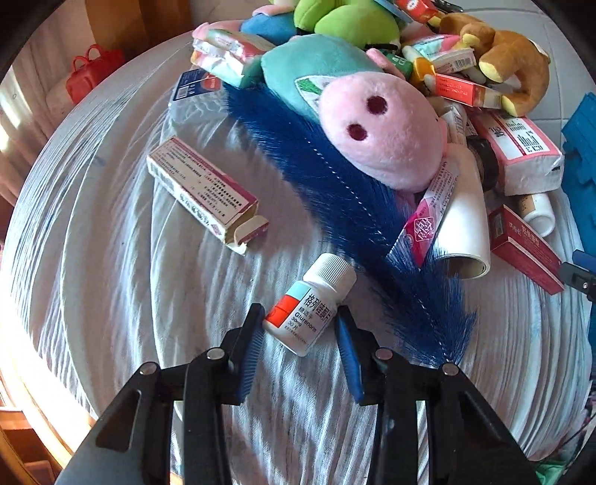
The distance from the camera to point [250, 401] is 9.9 centimeters.
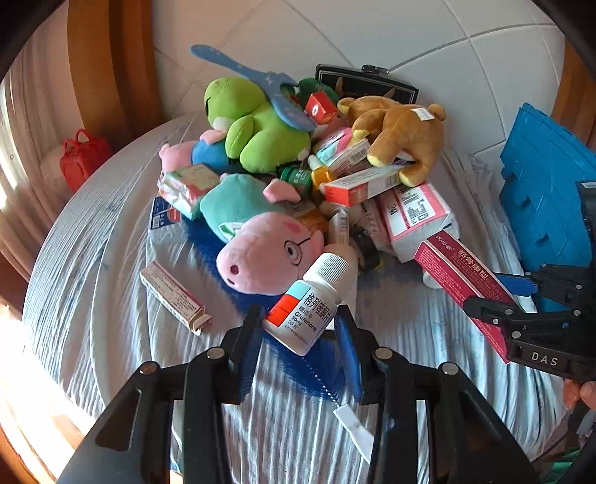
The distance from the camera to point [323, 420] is 16.7 centimeters.
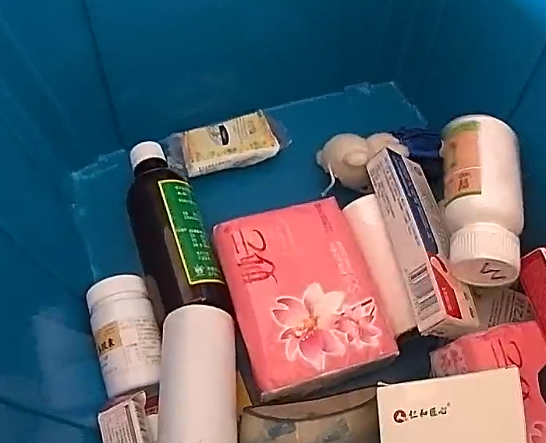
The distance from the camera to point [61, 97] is 32.2 centimeters.
